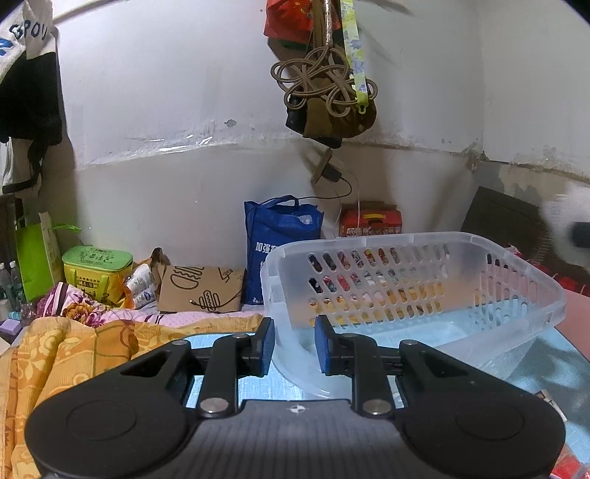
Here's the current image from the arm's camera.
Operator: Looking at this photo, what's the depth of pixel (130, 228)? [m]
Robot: about 0.895 metres
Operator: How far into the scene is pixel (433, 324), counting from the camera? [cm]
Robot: about 32.9 centimetres
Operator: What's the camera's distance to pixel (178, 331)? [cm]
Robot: about 73.4 centimetres
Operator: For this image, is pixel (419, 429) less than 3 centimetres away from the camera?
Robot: no
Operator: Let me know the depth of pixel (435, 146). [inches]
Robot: about 40.8 inches
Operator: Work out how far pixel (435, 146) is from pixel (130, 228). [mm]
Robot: about 1310 millimetres
